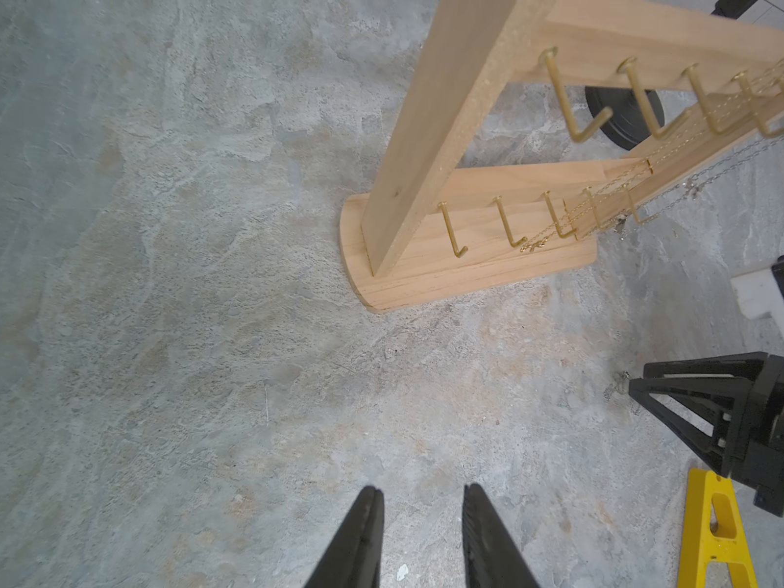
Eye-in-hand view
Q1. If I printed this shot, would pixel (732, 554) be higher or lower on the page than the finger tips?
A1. Lower

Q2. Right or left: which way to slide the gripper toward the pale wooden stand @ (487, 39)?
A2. Right

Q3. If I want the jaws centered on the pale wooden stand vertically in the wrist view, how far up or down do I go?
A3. Up 10.9 cm

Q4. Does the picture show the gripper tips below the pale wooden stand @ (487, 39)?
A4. Yes

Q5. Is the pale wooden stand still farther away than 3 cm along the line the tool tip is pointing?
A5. Yes

